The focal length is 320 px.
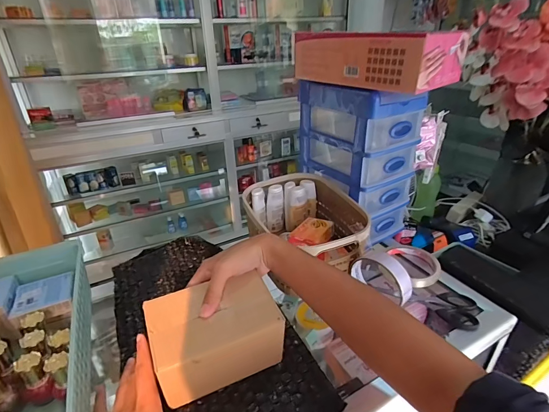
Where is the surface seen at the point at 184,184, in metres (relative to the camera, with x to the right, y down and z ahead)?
(-0.509, -0.122, 1.807)

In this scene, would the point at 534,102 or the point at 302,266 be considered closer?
the point at 302,266

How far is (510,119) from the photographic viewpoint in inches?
37.67

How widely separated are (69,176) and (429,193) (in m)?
1.596

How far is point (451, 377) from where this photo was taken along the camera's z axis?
0.255 meters

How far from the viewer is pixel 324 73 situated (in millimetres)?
488

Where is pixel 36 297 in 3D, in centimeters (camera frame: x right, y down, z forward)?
(-30.0, 11.5, 40.4)

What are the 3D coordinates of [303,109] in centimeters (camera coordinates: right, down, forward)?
(5.3, -17.4, 58.2)

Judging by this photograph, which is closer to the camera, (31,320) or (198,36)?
(31,320)

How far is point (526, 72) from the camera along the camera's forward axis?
0.861m

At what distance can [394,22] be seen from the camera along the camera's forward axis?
7.549ft

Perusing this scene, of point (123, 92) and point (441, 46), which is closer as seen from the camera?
point (441, 46)

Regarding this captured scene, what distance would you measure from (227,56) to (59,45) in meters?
0.868

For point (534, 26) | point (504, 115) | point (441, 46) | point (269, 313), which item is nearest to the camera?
point (269, 313)

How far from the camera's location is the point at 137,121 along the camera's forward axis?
1699mm

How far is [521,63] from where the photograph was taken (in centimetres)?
86.1

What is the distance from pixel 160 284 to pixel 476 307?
459 millimetres

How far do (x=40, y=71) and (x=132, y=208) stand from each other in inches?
29.36

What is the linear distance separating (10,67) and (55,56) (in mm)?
201

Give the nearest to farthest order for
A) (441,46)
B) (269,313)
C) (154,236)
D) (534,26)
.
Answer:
(269,313), (441,46), (534,26), (154,236)

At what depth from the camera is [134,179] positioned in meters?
1.659

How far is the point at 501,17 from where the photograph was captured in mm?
829

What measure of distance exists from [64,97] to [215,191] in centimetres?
90.6
